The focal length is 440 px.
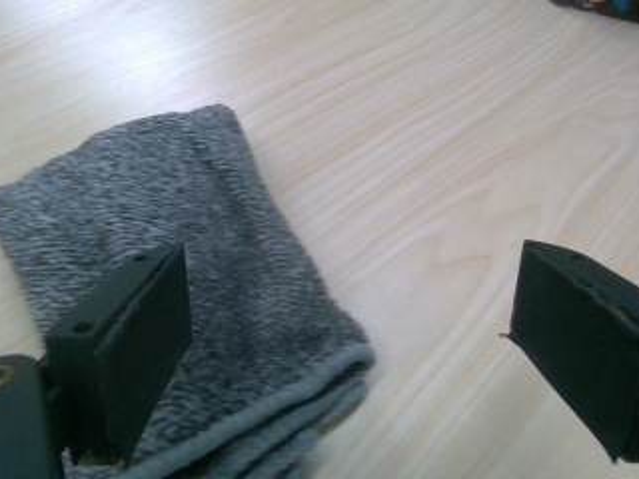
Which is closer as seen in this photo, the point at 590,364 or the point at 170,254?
the point at 590,364

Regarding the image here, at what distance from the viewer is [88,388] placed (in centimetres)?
6.4

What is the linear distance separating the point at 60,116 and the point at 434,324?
0.20 m

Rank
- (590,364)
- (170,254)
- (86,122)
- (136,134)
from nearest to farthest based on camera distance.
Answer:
1. (590,364)
2. (170,254)
3. (136,134)
4. (86,122)

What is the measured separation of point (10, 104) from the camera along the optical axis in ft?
0.70

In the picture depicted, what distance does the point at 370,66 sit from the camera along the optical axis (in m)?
0.25

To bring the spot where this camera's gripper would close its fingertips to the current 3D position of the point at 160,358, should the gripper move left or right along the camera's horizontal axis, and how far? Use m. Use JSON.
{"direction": "left", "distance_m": 0.038}

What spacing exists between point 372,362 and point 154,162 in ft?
0.34

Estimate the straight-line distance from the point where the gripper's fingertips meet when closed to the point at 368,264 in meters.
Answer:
0.07

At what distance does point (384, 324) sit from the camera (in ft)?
0.54

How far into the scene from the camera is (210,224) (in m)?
0.14

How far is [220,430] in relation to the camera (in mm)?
120

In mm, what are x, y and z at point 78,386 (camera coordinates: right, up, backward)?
(-36, -22, -64)

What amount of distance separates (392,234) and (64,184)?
12.9cm

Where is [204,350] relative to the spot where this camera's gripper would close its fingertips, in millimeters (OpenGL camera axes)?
(-41, -25, -14)

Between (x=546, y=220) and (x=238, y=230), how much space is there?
0.14 meters

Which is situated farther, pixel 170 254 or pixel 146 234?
pixel 146 234

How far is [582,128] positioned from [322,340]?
19.4 cm

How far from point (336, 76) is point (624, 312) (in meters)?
0.21

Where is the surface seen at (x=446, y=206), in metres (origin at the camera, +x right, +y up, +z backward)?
(0.058, 0.015, -0.199)

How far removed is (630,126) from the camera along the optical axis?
0.785ft

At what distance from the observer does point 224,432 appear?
0.395ft

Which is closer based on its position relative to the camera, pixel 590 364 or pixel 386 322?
pixel 590 364

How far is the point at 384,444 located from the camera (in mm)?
143

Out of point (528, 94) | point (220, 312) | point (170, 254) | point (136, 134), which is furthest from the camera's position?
point (528, 94)

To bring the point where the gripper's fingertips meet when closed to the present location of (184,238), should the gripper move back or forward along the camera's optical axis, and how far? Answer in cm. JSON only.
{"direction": "forward", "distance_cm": 2.4}

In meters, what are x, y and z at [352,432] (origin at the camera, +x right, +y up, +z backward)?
(0.011, -0.064, -0.144)
